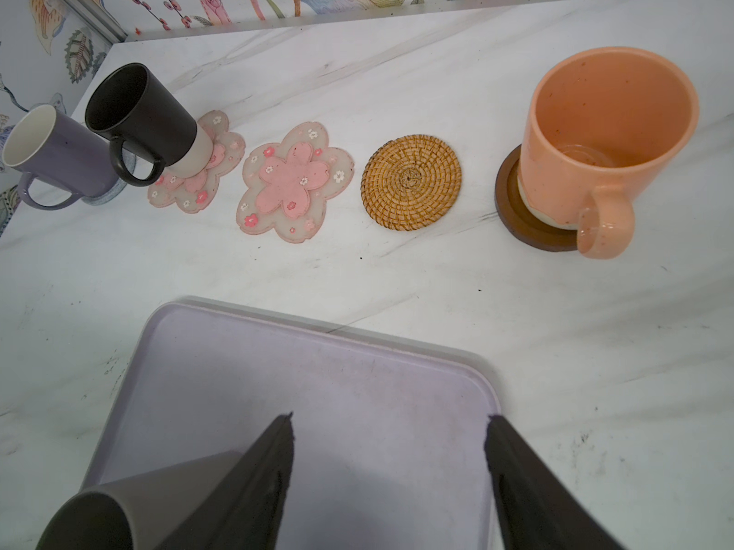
> Determine whether the dark brown disc at (x=530, y=233) is within 320 millimetres of the end-effector fingertips.
yes
